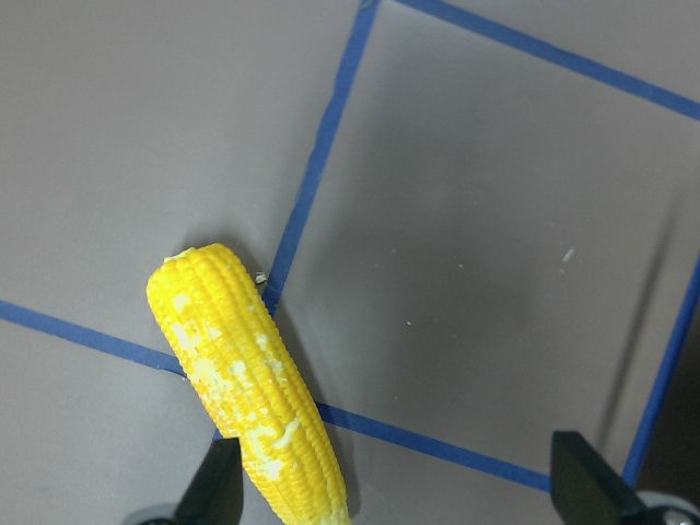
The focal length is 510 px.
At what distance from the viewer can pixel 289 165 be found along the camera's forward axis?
28.6 cm

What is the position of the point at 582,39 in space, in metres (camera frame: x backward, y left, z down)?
(-0.295, -0.134, -0.131)

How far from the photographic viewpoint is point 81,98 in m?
0.275

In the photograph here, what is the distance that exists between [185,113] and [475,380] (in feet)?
0.741

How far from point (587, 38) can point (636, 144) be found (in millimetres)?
68

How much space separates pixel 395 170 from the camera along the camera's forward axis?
29.1 centimetres

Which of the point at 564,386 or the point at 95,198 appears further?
the point at 564,386

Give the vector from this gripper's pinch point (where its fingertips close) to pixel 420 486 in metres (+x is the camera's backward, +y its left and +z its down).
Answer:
(-0.143, -0.028, 0.075)

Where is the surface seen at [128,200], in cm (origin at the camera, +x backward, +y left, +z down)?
(-28.1, 12.4, -3.5)

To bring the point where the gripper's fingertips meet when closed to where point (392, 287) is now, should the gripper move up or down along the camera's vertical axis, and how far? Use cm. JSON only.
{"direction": "up", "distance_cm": 4.4}

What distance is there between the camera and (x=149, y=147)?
0.280 m

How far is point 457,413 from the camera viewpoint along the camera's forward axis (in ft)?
0.992

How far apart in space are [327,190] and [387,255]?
0.051 meters

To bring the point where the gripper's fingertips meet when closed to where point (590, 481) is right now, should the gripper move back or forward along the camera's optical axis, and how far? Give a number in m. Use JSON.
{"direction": "back", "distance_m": 0.040}

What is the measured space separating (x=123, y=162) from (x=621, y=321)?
30.4cm

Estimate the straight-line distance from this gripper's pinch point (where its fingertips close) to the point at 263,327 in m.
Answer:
0.112

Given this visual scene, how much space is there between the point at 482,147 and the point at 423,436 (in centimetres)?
17.4

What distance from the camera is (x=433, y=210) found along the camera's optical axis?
29.4 centimetres

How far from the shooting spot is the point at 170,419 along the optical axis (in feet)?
0.952

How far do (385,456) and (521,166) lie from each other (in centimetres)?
18.8

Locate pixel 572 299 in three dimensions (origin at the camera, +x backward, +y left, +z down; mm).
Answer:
(-304, -131, 21)

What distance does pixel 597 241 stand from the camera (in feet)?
0.993

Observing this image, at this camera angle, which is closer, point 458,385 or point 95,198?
point 95,198

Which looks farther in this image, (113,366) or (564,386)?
(564,386)

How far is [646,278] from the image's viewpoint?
1.006 ft
